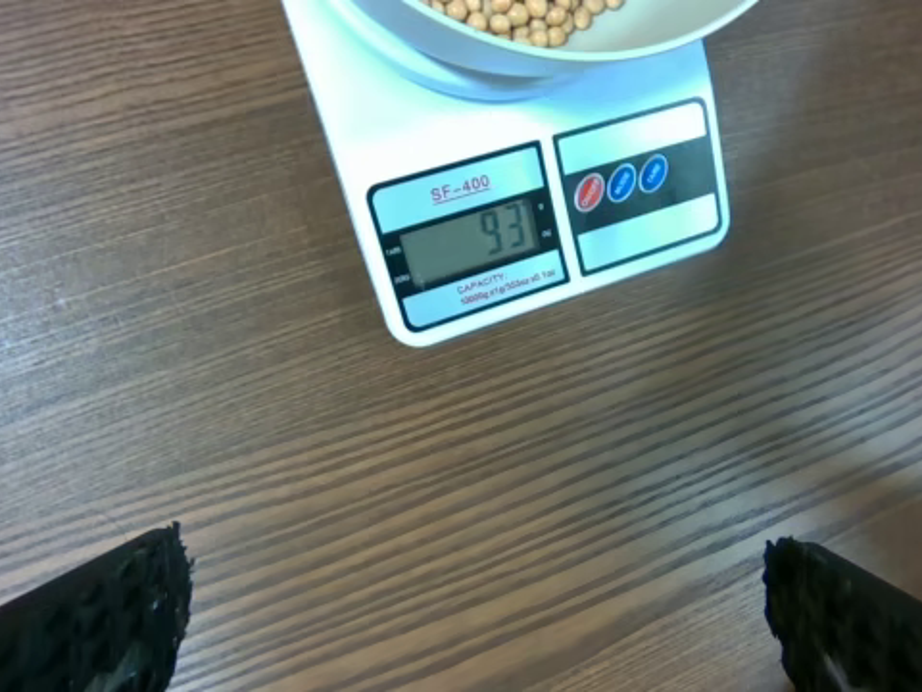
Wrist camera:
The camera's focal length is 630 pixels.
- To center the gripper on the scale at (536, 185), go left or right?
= right
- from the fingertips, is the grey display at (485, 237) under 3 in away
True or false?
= False.
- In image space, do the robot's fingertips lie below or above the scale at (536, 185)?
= Below.
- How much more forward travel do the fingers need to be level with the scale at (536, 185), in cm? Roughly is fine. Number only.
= 17
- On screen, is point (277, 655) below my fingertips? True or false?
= True.
